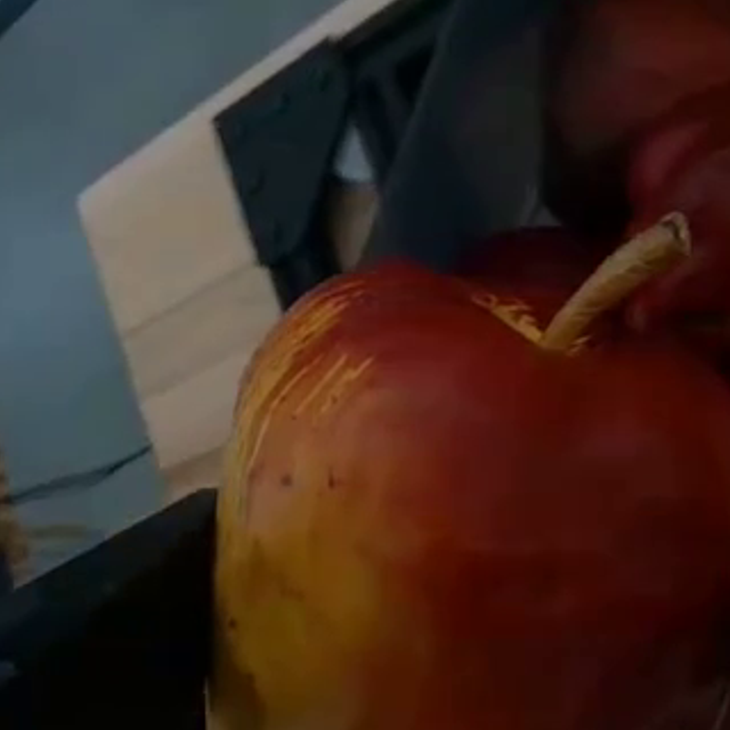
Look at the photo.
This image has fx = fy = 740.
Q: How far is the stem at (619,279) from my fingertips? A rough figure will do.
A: 2 inches away.
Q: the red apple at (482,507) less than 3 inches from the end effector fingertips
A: yes
